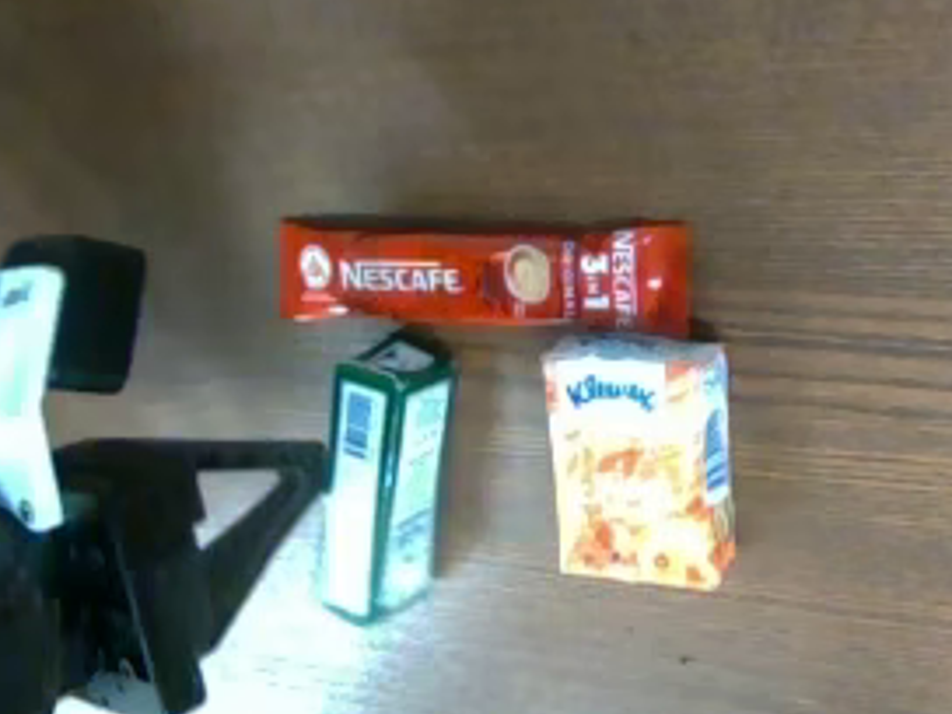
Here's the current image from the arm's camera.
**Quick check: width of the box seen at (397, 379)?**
Around 3.7 cm, I'd say.

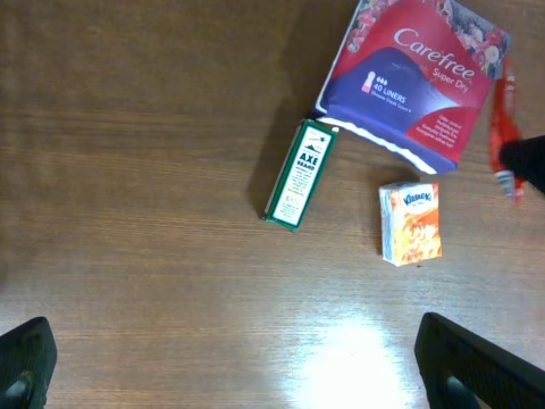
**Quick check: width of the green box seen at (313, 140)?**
Around 3.3 cm, I'd say.

